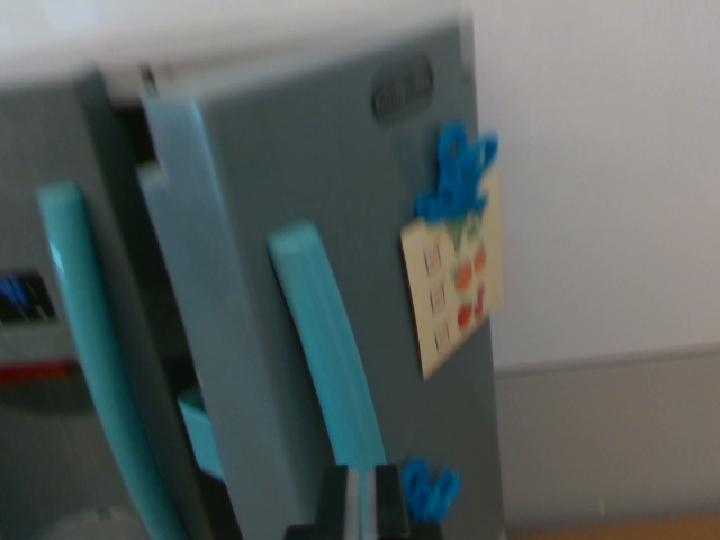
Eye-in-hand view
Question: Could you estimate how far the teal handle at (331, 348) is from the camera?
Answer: 23.1cm.

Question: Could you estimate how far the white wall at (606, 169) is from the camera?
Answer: 48.2cm.

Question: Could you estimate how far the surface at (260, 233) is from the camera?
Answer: 21.9cm.

